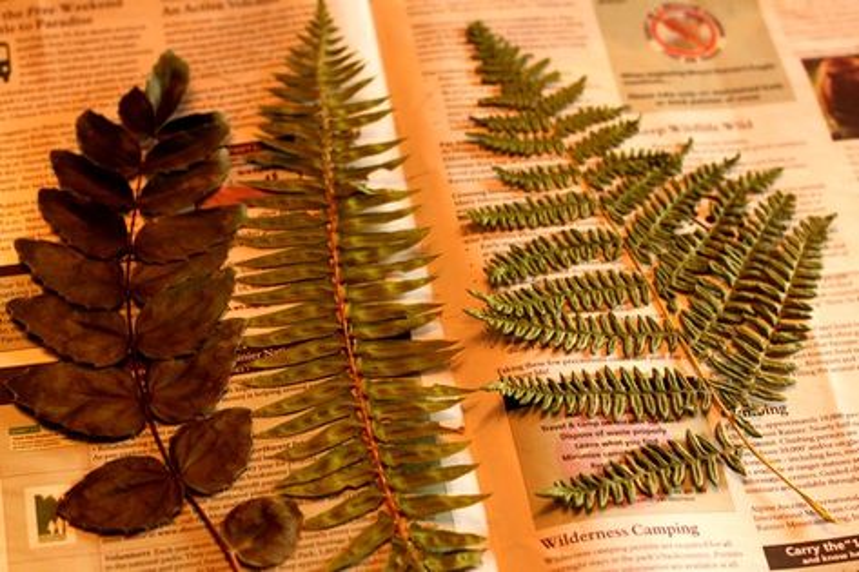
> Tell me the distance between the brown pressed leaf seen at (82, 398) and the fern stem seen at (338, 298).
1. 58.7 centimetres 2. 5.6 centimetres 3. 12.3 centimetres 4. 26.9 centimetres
3. 12.3 centimetres
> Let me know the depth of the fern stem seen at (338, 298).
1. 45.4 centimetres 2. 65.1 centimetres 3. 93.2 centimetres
2. 65.1 centimetres
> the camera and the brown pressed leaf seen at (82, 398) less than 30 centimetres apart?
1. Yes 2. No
2. No
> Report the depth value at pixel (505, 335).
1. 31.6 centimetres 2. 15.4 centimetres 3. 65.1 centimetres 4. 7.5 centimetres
3. 65.1 centimetres
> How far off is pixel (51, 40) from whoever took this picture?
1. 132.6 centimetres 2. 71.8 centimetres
2. 71.8 centimetres
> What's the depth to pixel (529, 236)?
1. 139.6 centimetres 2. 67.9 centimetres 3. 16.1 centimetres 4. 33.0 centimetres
2. 67.9 centimetres
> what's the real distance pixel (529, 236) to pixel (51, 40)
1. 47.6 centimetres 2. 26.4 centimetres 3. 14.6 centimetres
2. 26.4 centimetres
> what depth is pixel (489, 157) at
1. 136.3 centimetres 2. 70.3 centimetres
2. 70.3 centimetres
